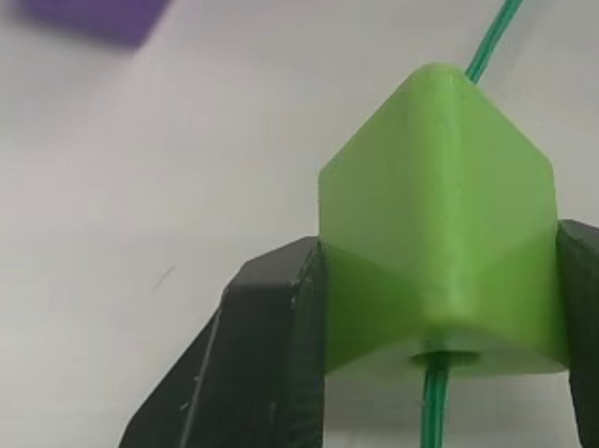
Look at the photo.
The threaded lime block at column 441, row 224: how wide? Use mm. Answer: 31 millimeters wide.
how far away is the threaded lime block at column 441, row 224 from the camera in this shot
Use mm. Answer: About 79 millimeters from the camera.
